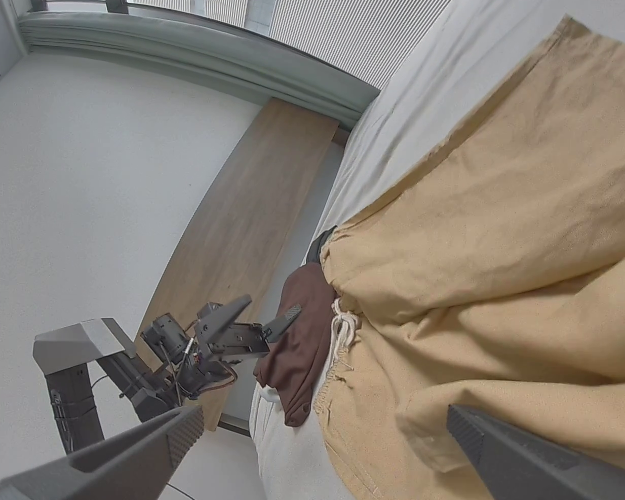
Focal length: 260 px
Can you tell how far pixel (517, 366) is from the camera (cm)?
10.4 cm.
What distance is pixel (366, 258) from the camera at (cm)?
28.7 cm.
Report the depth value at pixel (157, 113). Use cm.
120.7 cm.
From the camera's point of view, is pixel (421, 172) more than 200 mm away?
Yes.
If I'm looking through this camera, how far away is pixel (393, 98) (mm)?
758 mm.
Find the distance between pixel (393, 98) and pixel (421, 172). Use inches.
22.6 in.
